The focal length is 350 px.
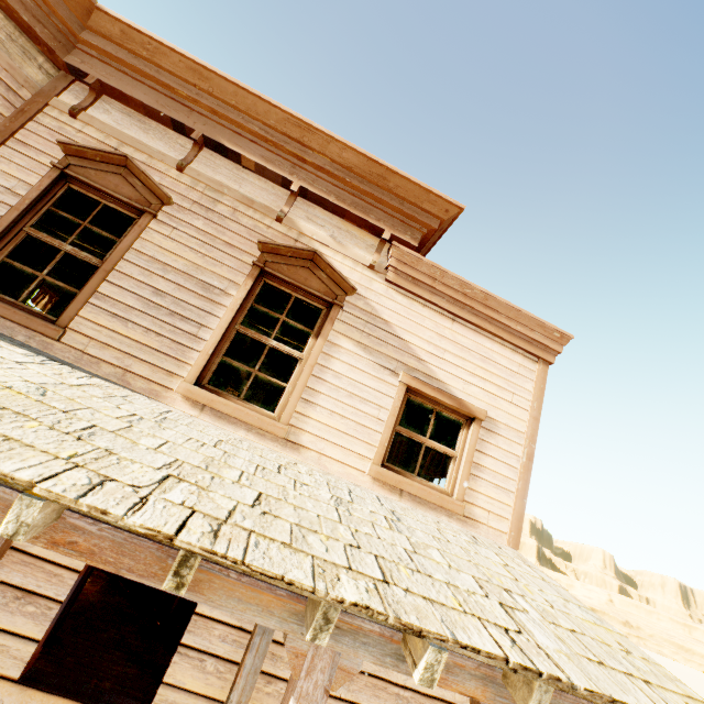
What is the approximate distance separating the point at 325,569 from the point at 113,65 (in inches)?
245

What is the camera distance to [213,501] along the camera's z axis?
2033mm

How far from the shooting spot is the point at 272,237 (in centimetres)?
468

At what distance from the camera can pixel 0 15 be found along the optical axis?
4082mm

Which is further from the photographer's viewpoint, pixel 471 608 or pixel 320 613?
pixel 471 608

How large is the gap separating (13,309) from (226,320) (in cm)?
205

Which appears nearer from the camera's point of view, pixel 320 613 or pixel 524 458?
pixel 320 613

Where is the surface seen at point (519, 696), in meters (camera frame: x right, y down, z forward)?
(0.89, 1.83, 1.87)

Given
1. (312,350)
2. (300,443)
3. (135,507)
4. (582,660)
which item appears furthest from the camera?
(312,350)

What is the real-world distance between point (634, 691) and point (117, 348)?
194 inches

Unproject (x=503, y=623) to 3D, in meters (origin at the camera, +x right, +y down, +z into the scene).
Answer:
(0.91, 1.63, 2.12)

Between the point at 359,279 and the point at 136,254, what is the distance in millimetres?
2726

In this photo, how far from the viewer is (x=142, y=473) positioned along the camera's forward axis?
1980mm

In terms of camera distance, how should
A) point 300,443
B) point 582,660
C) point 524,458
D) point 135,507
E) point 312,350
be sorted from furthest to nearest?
point 524,458 > point 312,350 > point 300,443 > point 582,660 > point 135,507

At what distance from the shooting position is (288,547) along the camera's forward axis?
188 cm

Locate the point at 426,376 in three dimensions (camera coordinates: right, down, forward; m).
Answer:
(0.99, 0.33, 4.67)

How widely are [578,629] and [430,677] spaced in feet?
5.26

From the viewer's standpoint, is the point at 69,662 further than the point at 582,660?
Yes

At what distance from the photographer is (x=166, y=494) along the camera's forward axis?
73.5 inches

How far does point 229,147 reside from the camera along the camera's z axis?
4668 millimetres

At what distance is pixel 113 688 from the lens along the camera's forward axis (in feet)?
15.8

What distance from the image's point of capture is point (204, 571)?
5.89ft

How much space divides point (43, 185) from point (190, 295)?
2.08 meters
